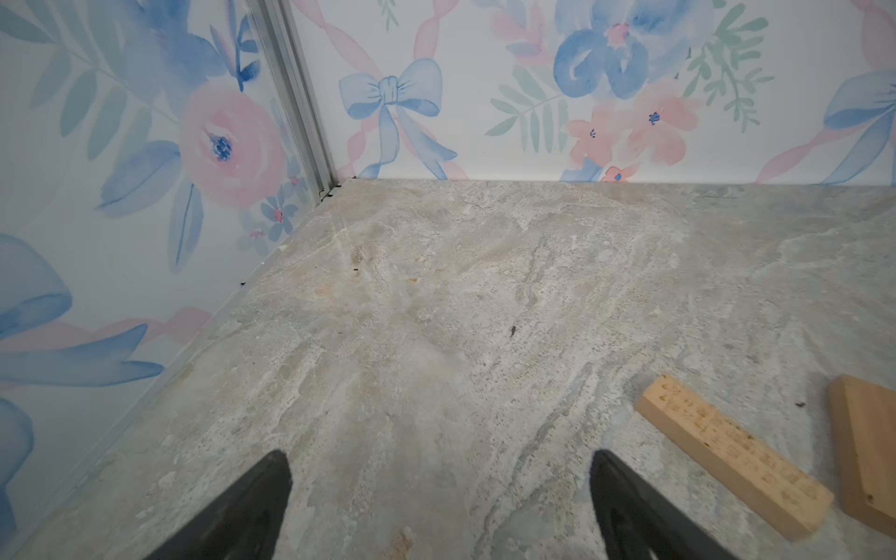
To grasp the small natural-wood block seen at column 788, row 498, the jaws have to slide right.
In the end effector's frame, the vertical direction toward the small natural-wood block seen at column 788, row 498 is down.
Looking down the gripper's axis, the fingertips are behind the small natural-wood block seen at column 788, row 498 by 0.8in.
